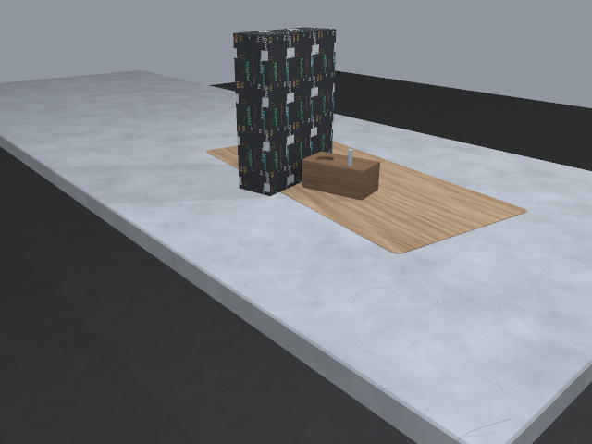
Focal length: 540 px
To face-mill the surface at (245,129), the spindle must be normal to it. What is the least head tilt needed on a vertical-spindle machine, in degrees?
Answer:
90
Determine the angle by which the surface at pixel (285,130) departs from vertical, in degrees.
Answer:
0
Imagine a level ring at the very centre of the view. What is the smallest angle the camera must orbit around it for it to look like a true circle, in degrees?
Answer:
67
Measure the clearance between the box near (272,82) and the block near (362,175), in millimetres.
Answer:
11
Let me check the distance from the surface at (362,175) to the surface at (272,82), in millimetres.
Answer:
178
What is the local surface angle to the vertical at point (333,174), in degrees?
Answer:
0
